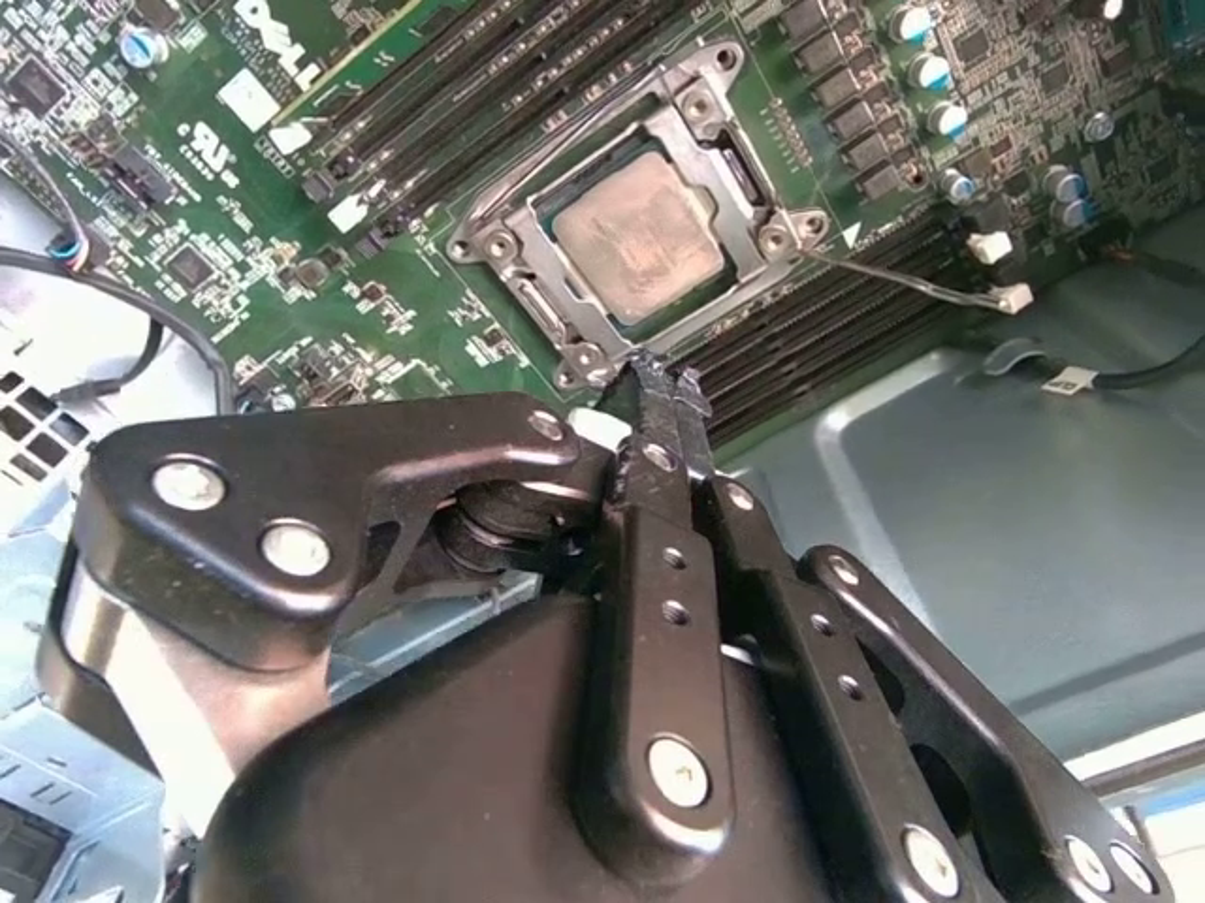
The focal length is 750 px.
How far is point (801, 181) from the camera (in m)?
0.22
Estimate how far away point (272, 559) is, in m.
0.07
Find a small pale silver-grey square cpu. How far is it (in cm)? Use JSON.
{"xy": [637, 236], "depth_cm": 22.3}
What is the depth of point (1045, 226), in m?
0.23
